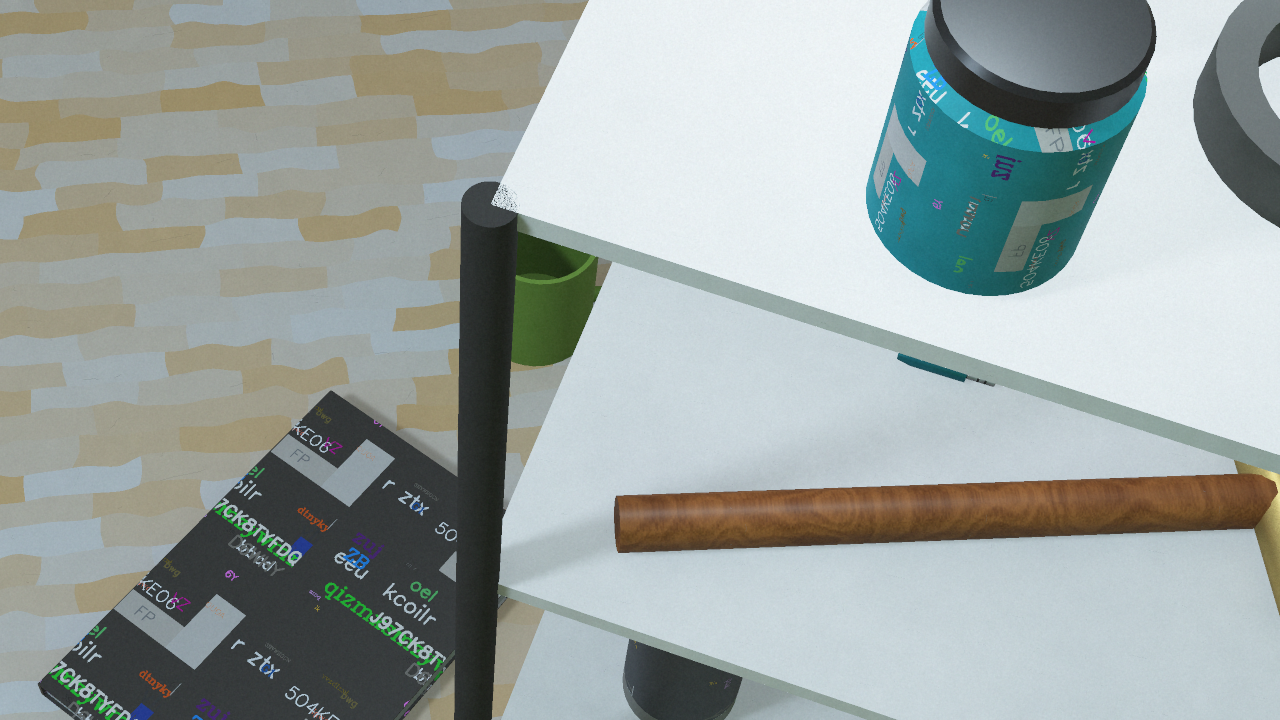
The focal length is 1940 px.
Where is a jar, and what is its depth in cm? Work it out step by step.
Location: (1005, 136)
Edge pixels: (891, 99), (1114, 164)
Span in the image = √((1114 − 891)² + (164 − 99)²) = 232 px
Actual span ≈ 6.8 cm
Depth = focal length × actual span / span in the image = 1940 × 6.8 / 232 = 56.9 cm
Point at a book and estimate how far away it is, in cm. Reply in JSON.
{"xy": [289, 592], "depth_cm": 110.7}
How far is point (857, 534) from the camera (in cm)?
84.6
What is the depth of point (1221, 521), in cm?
86.6
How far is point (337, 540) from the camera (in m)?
1.128
